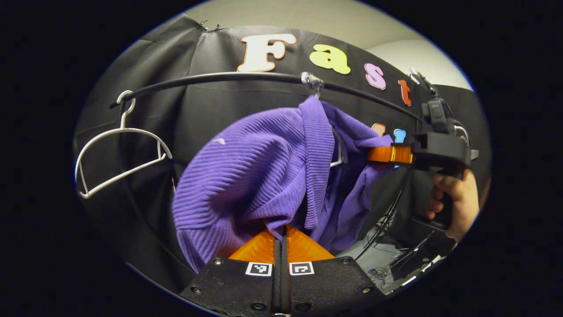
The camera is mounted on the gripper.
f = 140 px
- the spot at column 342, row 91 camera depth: 0.217 m.
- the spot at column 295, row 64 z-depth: 0.483 m.
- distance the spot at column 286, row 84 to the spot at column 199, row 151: 0.467 m.
